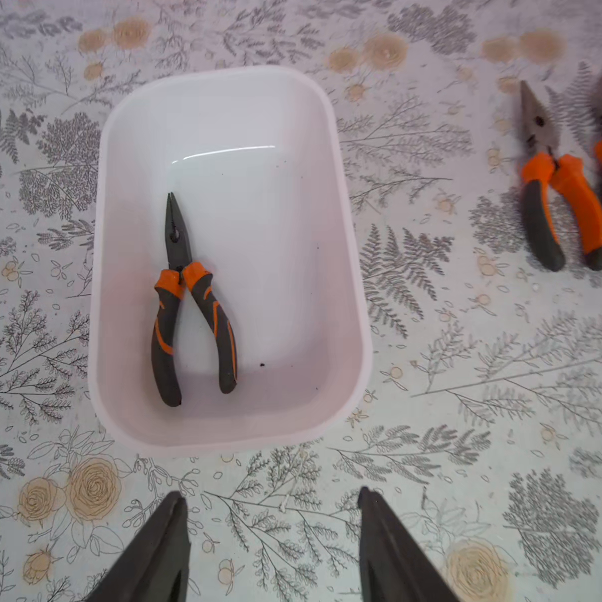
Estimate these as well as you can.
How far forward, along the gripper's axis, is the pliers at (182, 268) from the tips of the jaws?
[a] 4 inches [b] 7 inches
[b]
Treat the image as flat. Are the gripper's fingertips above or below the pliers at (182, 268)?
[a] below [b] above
[a]
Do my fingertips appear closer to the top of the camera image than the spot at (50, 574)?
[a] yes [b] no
[a]
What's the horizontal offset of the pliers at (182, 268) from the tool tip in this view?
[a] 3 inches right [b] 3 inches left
[b]
